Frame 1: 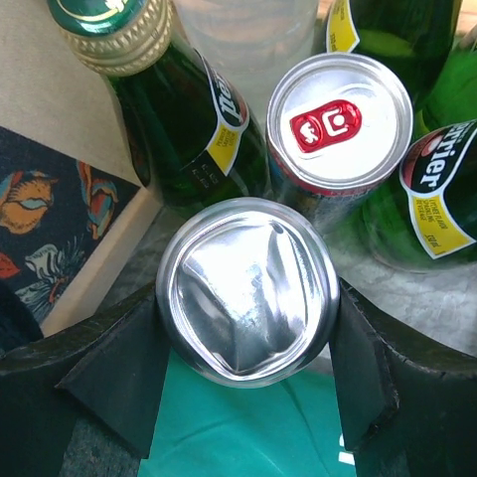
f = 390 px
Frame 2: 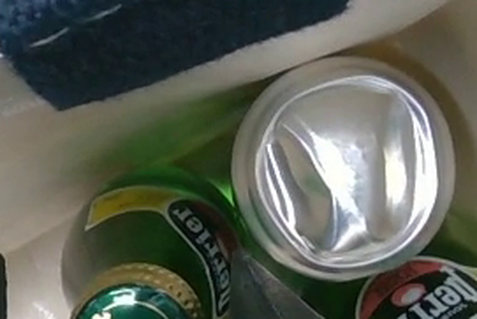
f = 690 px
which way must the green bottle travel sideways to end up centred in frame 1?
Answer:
Left.
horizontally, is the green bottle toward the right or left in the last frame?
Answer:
Left.
